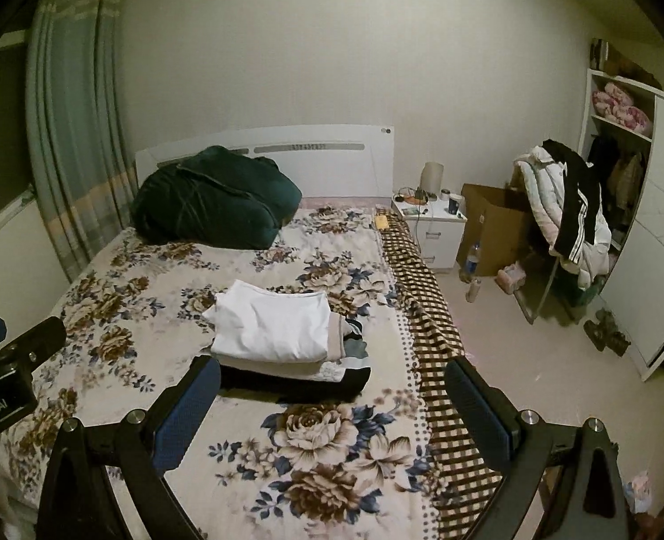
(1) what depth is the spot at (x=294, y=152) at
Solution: Around 152.4 centimetres.
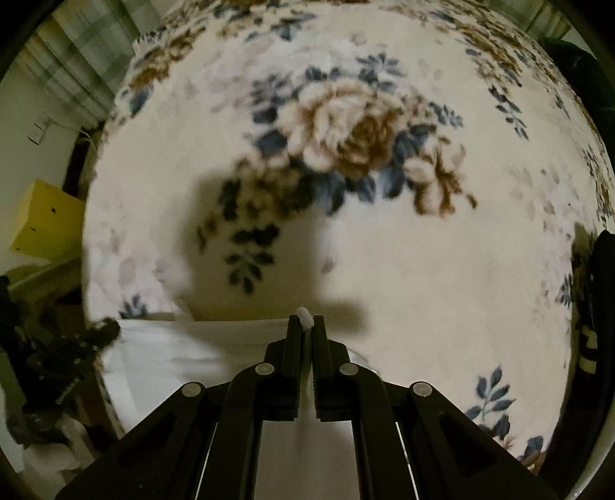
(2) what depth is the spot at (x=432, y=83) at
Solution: Around 15.9 centimetres.
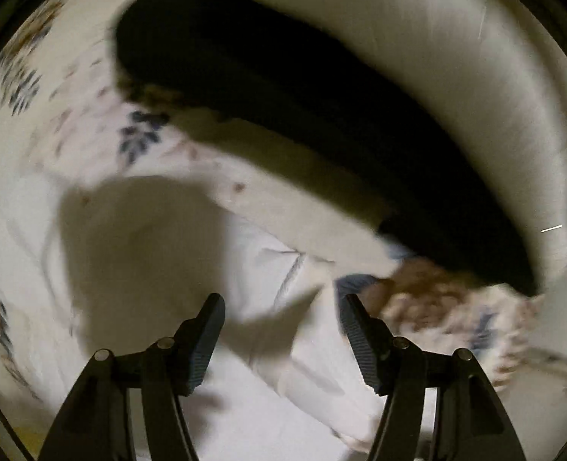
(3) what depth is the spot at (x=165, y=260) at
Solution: Around 12.3 centimetres.
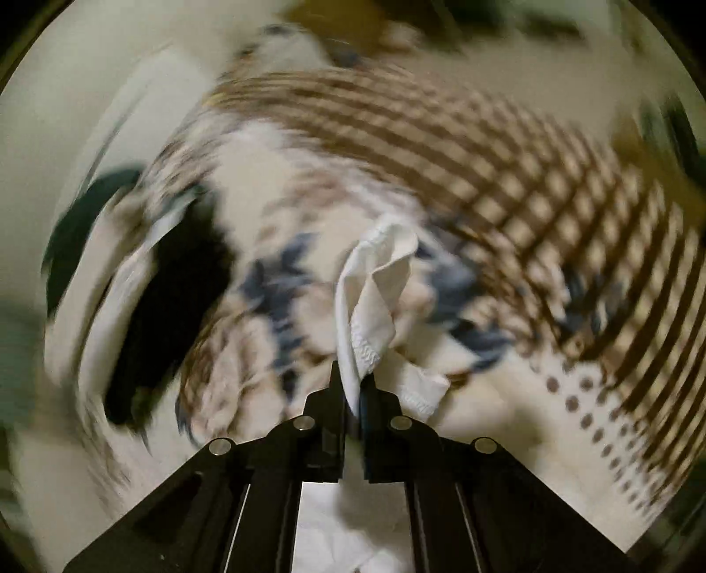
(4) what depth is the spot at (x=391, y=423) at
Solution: Around 7.4 centimetres.
